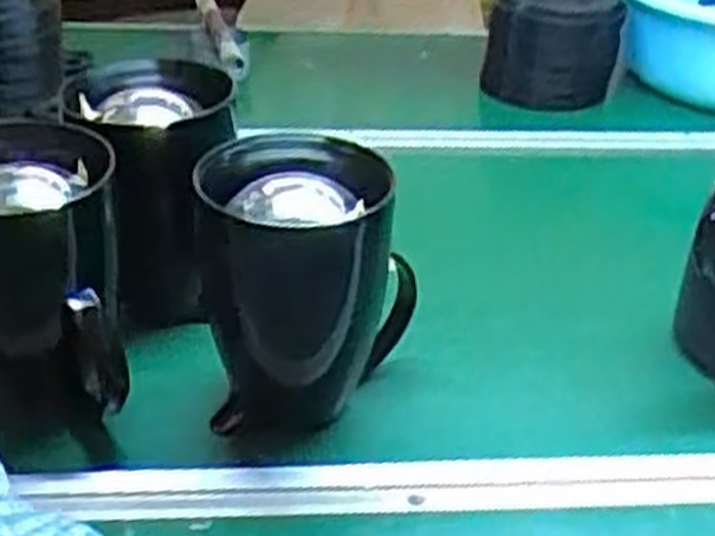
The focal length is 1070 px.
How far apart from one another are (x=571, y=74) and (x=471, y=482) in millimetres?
802

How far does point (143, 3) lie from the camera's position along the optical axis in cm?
178.7

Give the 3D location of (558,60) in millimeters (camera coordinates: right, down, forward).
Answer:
(260, -268, 1375)

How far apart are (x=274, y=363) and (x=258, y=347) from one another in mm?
17

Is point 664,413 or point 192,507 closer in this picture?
point 192,507

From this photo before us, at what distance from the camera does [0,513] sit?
0.296 meters

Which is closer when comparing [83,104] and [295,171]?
[295,171]

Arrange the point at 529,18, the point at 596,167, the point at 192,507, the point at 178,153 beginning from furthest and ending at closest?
the point at 529,18 > the point at 596,167 > the point at 178,153 > the point at 192,507

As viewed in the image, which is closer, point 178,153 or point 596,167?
point 178,153

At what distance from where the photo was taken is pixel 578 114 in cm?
144.1

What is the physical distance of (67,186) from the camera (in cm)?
72.5

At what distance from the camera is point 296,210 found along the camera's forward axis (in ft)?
2.418

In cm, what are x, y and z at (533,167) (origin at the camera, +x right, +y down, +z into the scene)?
(18.6, -10.6, 112.5)

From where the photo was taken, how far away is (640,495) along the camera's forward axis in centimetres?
73.0

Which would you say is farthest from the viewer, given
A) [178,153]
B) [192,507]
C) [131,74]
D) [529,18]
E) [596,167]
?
[529,18]

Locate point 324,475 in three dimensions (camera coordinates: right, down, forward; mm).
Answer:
(-23, 141, 727)

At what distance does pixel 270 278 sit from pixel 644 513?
299 millimetres

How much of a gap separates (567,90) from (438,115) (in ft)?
0.590

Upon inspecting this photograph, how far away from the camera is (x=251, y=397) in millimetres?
776

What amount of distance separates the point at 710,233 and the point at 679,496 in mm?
190

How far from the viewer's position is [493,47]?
54.04 inches

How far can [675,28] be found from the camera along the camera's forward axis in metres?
1.370

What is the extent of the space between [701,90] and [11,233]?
1082 millimetres
